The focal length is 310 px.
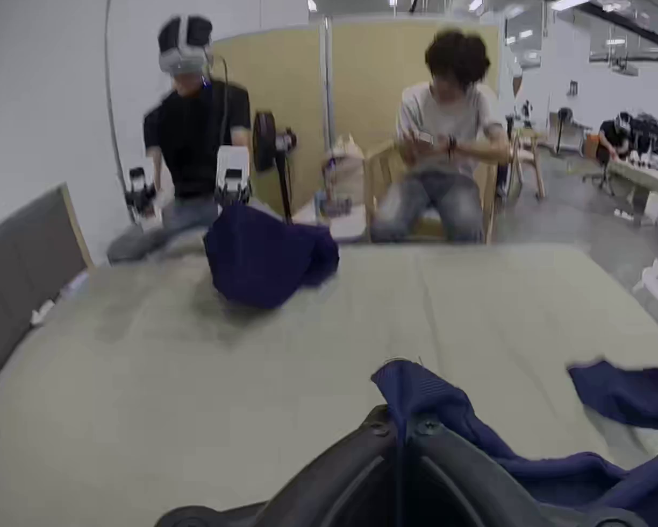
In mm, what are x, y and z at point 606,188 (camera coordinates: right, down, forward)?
(3745, -1130, 2926)

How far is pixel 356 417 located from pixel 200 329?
442mm

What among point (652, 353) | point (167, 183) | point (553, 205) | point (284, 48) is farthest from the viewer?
point (553, 205)

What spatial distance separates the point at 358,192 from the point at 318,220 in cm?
27.8

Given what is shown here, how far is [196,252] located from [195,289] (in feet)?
0.971

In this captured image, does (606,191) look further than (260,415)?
Yes

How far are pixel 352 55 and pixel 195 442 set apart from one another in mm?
1859

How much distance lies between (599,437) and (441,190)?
3.641 ft

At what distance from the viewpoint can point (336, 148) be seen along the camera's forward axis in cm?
171.7

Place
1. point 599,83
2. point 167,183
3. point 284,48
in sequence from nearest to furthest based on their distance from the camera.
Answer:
point 167,183
point 284,48
point 599,83

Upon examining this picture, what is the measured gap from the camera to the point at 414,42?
1391 mm

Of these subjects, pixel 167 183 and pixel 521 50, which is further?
pixel 521 50

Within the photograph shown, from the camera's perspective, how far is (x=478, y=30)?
48.53 inches

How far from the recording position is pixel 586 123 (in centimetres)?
500.4

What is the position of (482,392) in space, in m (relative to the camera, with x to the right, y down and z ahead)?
(0.248, 0.217, 0.433)

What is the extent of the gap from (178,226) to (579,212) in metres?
3.279

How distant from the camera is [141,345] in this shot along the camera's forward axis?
0.666 m

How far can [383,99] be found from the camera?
1.610 metres

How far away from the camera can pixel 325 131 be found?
1752 mm

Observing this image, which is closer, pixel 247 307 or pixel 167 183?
pixel 247 307

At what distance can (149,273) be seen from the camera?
1.004m

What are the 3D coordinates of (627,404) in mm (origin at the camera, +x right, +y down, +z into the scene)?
(466, 233, 287)

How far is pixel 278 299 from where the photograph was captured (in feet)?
2.376
